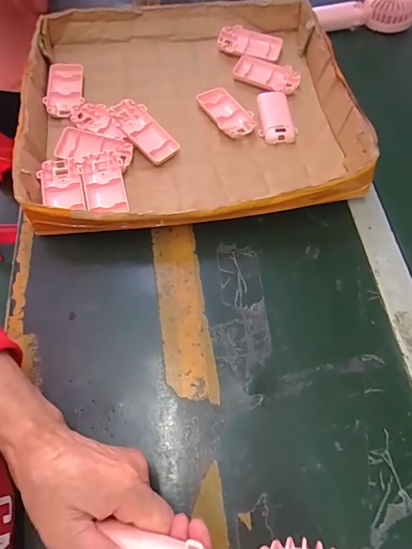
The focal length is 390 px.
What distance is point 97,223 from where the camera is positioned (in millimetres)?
424

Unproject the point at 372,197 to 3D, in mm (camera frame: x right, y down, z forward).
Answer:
(202, -93, 476)

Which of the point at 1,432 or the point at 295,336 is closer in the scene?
the point at 1,432

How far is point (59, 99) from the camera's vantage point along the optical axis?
52.3cm

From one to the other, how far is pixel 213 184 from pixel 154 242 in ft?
0.364

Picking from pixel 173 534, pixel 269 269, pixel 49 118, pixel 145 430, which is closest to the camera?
pixel 173 534

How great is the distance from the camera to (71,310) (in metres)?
0.413

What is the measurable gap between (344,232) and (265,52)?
0.326m

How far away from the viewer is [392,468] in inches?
13.87

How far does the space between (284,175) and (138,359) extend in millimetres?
292

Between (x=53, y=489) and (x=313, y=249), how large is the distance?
34.6cm

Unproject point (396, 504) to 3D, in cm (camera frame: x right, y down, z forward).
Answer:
(16.4, 19.8, 34.0)

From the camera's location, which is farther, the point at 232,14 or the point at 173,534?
the point at 232,14

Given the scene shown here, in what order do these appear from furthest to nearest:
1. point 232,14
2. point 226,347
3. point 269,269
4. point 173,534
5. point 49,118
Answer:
point 232,14 → point 49,118 → point 269,269 → point 226,347 → point 173,534

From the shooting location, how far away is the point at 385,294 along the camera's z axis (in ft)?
1.414

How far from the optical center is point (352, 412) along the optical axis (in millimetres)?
374

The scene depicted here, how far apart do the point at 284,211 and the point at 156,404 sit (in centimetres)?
25.8

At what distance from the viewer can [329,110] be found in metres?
0.535

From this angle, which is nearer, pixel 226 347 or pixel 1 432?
pixel 1 432

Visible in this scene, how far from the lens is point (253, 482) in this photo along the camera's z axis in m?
0.346

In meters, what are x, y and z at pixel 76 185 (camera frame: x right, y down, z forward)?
(-0.152, -0.105, 0.464)

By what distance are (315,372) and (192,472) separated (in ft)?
0.491

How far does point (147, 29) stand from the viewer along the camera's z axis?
0.572 m
